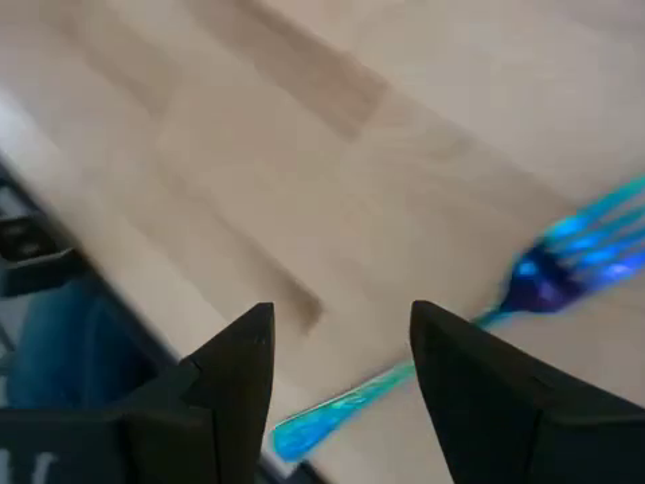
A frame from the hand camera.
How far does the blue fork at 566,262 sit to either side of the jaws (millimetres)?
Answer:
Right by 82 millimetres.
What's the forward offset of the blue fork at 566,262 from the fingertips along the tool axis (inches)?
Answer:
1.7 inches.
